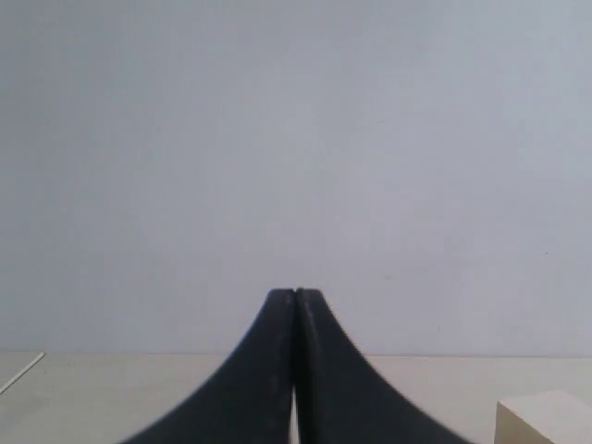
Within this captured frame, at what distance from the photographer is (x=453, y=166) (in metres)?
0.64

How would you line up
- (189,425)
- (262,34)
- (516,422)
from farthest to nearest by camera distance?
1. (262,34)
2. (516,422)
3. (189,425)

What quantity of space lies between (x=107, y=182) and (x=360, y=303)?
1.324 ft

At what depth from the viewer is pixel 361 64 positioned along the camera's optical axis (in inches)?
24.20

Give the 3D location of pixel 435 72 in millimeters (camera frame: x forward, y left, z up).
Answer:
(619, -190, 174)

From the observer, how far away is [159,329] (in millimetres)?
683

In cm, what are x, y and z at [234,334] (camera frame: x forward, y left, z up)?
(68.7, 9.0, -20.0)

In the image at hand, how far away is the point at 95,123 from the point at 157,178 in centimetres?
10.8

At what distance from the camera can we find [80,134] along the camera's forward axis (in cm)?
62.5

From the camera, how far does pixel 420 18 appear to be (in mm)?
605

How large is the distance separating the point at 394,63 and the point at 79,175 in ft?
1.50

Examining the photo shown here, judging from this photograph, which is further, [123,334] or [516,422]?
[123,334]

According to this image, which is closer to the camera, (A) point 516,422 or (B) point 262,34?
(A) point 516,422

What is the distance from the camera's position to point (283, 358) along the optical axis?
84 millimetres

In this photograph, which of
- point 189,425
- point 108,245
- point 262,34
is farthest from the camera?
point 108,245

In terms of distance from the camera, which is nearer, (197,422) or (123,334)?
(197,422)

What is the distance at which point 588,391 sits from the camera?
60.6 cm

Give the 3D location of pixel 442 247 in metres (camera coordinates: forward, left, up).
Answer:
(0.667, -0.216, -0.067)

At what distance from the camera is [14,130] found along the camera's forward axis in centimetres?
62.3

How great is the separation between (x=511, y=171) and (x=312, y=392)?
2.139 feet

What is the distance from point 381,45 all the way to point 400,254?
29.5cm

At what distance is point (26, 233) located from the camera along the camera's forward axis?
25.65 inches

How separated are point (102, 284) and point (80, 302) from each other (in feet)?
0.14
